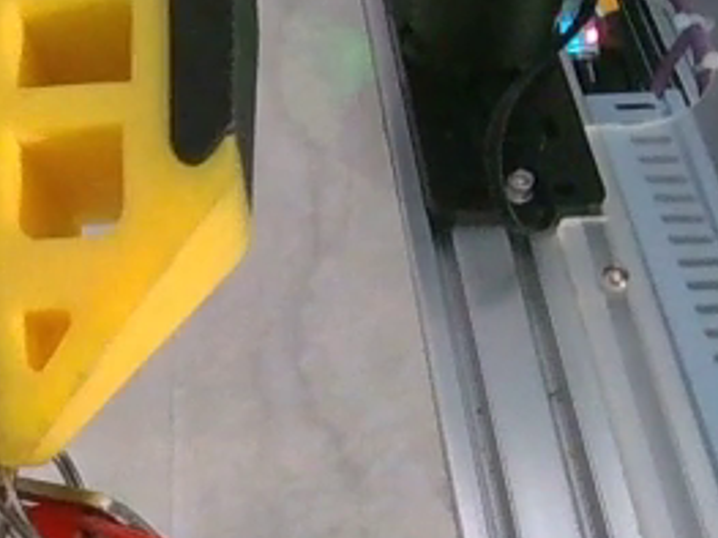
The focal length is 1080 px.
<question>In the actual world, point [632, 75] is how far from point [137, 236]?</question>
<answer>44.1 centimetres</answer>
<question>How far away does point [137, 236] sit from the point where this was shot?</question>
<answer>9.5 centimetres</answer>
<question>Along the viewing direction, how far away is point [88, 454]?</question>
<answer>35.8 centimetres</answer>
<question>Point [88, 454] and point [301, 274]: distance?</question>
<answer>10.9 centimetres</answer>
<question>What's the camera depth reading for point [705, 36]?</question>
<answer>51.7 centimetres</answer>
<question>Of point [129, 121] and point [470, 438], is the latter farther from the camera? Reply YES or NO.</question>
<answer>YES</answer>
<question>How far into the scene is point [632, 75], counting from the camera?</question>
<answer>50.5 centimetres</answer>
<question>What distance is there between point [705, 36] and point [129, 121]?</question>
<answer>46.7 centimetres</answer>
